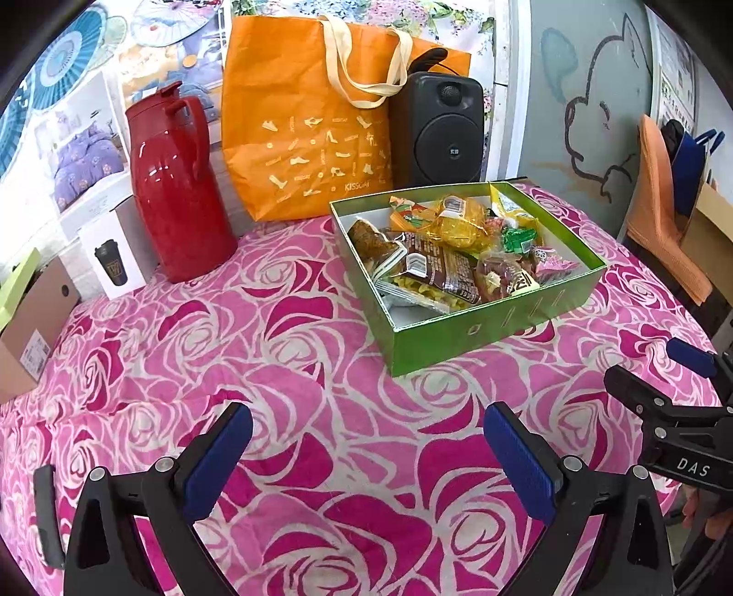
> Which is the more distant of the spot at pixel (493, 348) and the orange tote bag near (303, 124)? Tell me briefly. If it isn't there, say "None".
That's the orange tote bag near (303, 124).
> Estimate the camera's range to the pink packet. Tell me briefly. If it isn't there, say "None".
Looks like 10.3 in.
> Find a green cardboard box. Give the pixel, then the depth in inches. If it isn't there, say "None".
(486, 328), 9.1 in
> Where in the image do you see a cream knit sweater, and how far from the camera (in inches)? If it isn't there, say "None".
None
